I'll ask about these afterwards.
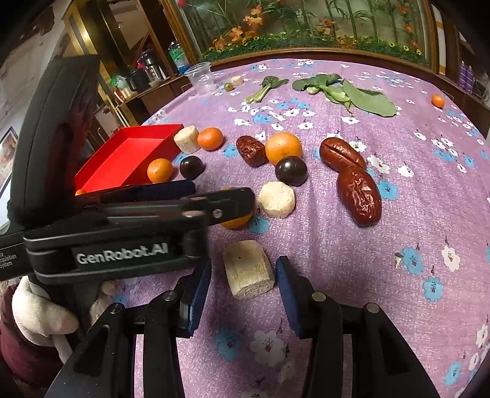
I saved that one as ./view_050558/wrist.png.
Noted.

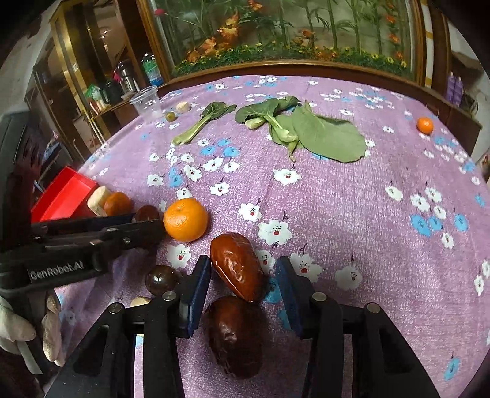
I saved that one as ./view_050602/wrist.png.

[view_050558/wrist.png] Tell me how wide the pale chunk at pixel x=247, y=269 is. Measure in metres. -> 0.028m wide.
